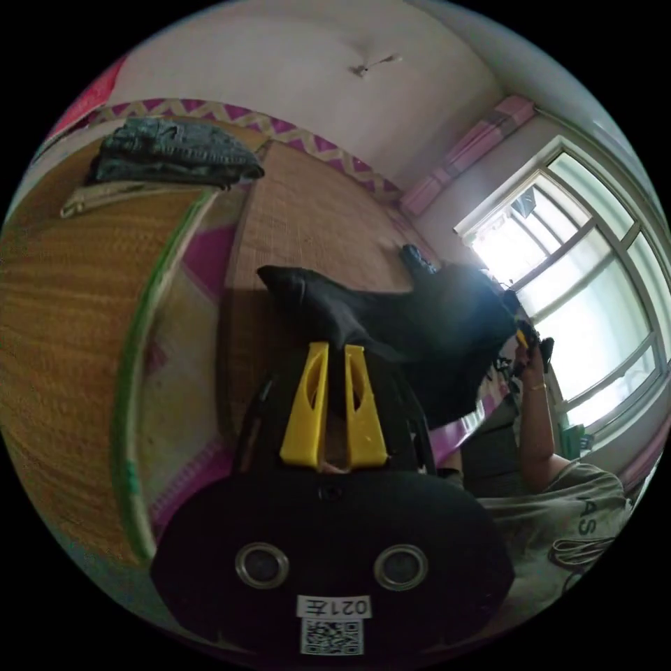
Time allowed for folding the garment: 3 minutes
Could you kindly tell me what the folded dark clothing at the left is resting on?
A woven mat
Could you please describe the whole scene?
A gripper with yellow jaws is in front of a black garment in a room with woven mats and a bright window. Folded dark clothing lies at the left, and a person in a light shirt is at the right. The wall has a purple and beige patterned border, and pink curtain fabric hangs near the window.
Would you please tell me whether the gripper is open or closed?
The gripper is slightly open.
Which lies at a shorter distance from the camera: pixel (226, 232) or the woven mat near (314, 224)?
In the depth comparison of pixel (226, 232) and the woven mat near (314, 224), the closer one is pixel (226, 232).
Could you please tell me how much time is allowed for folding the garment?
3 minutes
